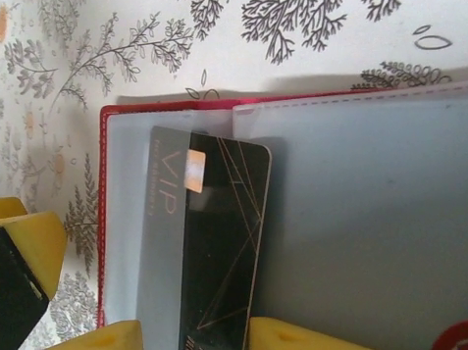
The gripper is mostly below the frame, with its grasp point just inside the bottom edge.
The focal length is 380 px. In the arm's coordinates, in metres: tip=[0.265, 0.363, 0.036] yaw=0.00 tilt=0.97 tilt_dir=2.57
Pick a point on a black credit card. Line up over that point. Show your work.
Black credit card: at (220, 250)
Going straight down, the gripper lands at: (237, 324)
Offset right in the image ≈ -0.006 m
Offset up in the image ≈ 0.019 m
Image right, in the arm's axes = (cos(yaw), sin(yaw)) = (cos(0.00), sin(0.00)) = (1.000, 0.000)
Image up, in the arm's axes = (-sin(yaw), cos(yaw)) = (0.000, 1.000)
Move = offset right · image right + offset up · image up = -0.006 · (1.000, 0.000) + 0.019 · (0.000, 1.000) = (-0.006, 0.019) m
Target = tip + move = (0.265, 0.363) + (-0.006, 0.019) = (0.259, 0.382) m
Distance to move = √((-0.006)² + 0.019²) = 0.01992 m
Lined up before moving (within 0.02 m)? 0.01992 < 0.02, so yes
